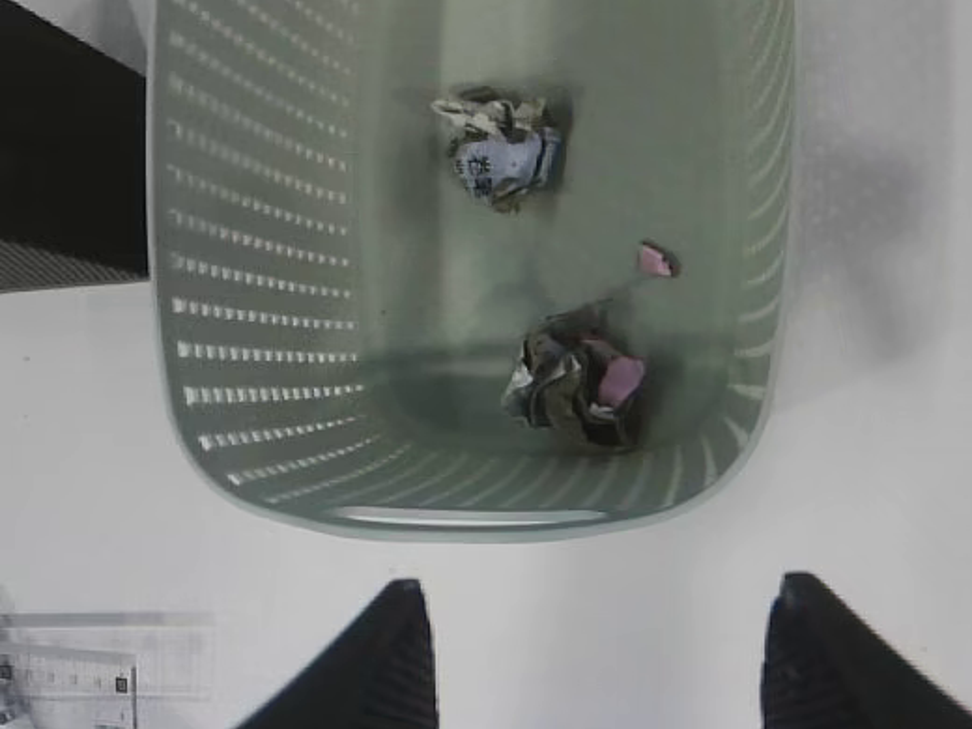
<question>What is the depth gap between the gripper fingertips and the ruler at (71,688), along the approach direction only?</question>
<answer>approx. 154 millimetres</answer>
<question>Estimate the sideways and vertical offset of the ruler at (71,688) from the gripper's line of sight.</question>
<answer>left 176 millimetres; down 145 millimetres</answer>
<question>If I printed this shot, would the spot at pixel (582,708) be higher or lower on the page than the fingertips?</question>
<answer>lower</answer>
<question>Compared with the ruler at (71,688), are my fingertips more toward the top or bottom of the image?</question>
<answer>top</answer>
